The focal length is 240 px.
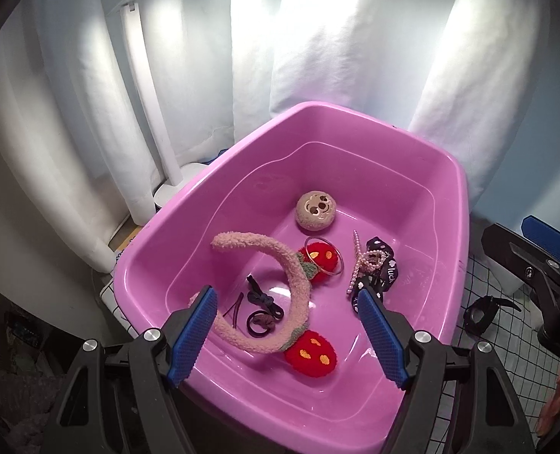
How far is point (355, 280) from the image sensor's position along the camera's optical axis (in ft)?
1.022

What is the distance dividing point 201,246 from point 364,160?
259 millimetres

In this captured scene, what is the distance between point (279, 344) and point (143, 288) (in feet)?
0.545

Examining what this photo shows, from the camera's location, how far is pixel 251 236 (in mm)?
276

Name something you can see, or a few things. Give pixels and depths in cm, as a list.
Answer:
- pink plastic tub (181, 217): 20.2 cm
- fuzzy pink headband (300, 285): 30.7 cm

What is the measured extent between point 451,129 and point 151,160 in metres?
0.492

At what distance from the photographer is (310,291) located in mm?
308

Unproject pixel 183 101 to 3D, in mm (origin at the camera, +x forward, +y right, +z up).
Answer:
(351, -176, 226)

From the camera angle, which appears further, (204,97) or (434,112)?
(204,97)

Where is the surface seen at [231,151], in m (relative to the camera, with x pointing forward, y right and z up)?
(0.235, -0.052, 0.080)

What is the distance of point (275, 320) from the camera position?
0.308 metres

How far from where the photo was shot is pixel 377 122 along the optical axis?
0.278 meters

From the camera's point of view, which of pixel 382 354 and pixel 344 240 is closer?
pixel 382 354

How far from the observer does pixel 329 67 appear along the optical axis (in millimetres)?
252

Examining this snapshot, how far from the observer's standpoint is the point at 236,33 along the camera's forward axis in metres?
0.258

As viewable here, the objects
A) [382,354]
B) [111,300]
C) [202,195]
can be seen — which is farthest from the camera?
[111,300]

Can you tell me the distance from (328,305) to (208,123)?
0.418 metres

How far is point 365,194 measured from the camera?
36.7 cm
